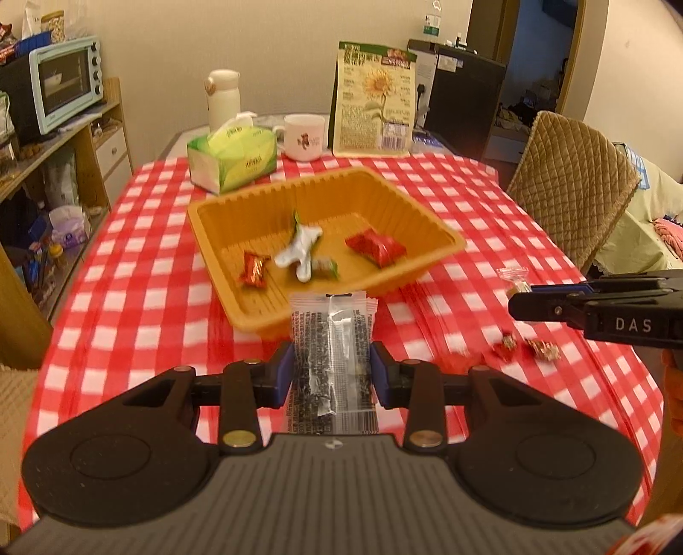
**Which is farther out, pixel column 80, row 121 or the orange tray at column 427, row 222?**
Pixel column 80, row 121

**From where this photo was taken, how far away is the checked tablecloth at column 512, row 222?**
~53.9 centimetres

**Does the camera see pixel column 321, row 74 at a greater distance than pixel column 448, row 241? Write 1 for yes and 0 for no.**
1

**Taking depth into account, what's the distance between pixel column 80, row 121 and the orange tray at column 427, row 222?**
~115.6 centimetres

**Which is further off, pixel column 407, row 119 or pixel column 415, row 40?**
Pixel column 415, row 40

